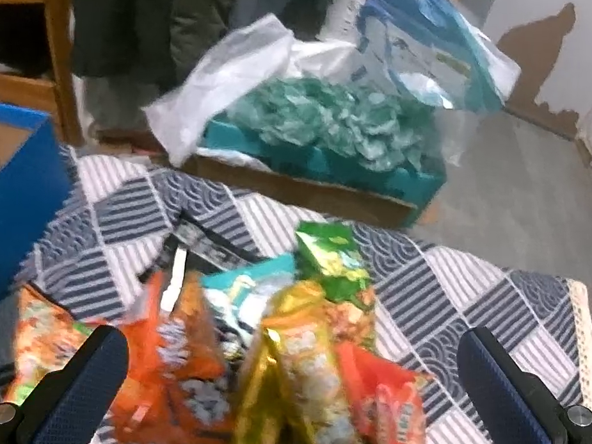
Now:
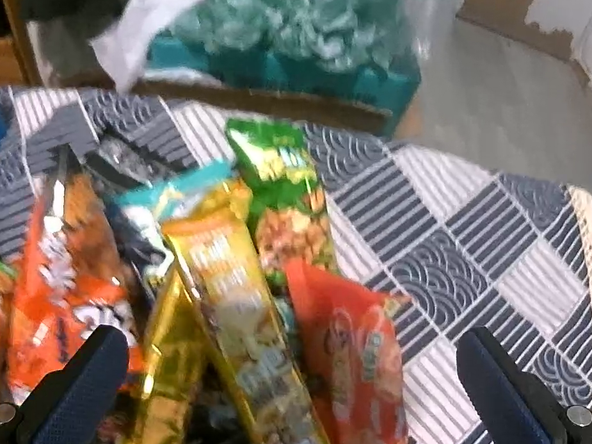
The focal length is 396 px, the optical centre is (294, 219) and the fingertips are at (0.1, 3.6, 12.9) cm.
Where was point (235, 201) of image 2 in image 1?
[316, 300]
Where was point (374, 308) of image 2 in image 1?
[408, 384]
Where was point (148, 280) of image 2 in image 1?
[225, 354]
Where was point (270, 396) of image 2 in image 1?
out of view
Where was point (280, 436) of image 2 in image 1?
out of view
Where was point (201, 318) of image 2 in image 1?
[286, 392]
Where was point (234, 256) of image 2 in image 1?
[318, 346]
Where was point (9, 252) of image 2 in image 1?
[85, 314]
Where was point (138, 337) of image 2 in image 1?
[231, 404]
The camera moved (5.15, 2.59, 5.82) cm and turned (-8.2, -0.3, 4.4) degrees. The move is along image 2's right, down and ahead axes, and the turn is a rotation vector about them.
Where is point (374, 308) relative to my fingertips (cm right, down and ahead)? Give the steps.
In image 1: (408, 384)
Lens distortion: too large to triangulate
Estimated depth ≈ 26.0 cm
Right of the camera ≈ 5.4 cm
Down from the camera ≈ 6.0 cm
Offset = (right, down, depth) − fingertips = (5.4, 6.0, 26.0) − (0.1, 3.6, 12.9) = (5.3, 2.4, 13.1) cm
Would the fingertips close on that exact spot? no
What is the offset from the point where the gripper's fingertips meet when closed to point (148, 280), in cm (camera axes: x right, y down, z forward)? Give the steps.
In image 1: (225, 354)
Lens distortion: small
Corrected for the turn = (225, 354) rotated by (8.2, 0.3, -4.4) degrees = (238, 298)
Shift in x = 238 − 148 = 90 px
Pixels from centre = 238 − 294 = -56 px
Depth = (focal length × move right − pixels from centre × move ahead) / shift = (396 × 5.15 − (-56) × 5.82) / 90 = (2039.4 − (-325.92)) / 90 = 2365.32 / 90 = 26.3 cm
Right of the camera ≈ -10.3 cm
Down from the camera ≈ 4.2 cm
Offset = (right, down, depth) − fingertips = (-10.3, 4.2, 26.3) − (0.1, 3.6, 12.9) = (-10.4, 0.6, 13.4) cm
Would the fingertips close on that exact spot? no
